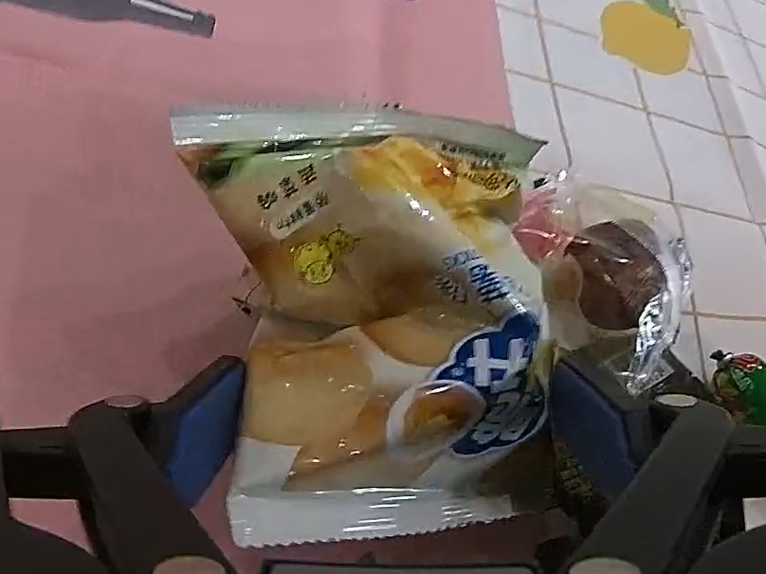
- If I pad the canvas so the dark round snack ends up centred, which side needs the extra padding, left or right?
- right
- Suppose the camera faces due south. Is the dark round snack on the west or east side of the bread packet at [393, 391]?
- west
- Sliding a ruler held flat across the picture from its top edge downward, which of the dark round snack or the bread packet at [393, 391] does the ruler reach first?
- the dark round snack
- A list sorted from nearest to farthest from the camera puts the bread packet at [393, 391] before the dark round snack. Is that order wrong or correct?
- correct
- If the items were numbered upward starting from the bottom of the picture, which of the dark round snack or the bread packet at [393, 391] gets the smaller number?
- the bread packet
